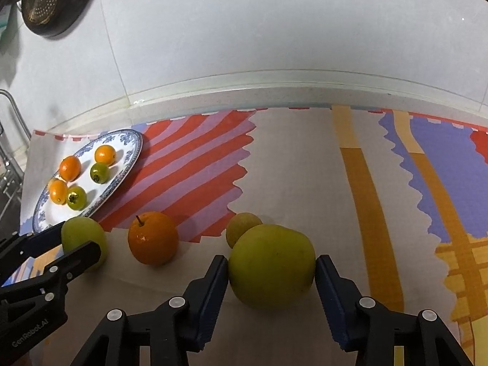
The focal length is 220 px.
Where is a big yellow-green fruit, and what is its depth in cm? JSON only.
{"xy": [270, 277], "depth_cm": 10.2}
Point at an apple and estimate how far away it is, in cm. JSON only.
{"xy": [83, 237], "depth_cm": 13.2}
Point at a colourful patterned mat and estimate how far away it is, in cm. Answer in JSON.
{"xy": [376, 183], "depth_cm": 19.1}
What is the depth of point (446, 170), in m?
0.196
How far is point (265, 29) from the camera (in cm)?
20.6
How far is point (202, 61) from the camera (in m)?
0.240
